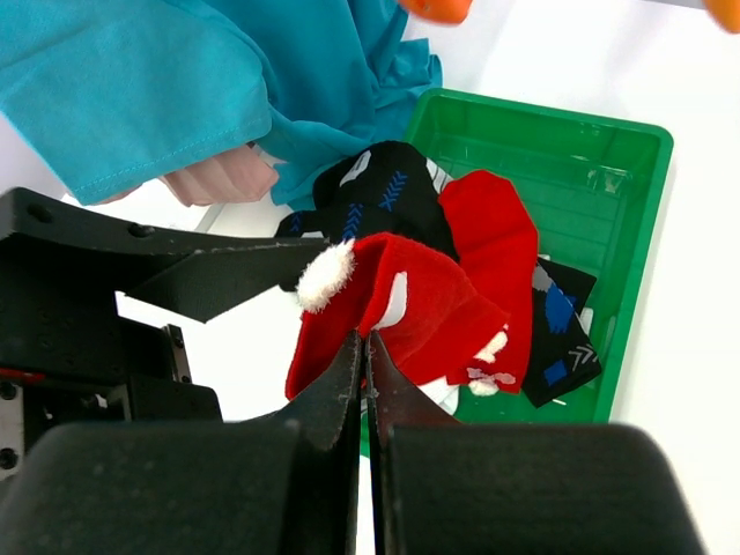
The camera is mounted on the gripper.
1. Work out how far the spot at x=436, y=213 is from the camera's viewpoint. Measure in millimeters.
441 mm
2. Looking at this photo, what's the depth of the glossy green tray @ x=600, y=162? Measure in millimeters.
473 mm
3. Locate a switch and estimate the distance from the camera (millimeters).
This photo doesn't show any switch.
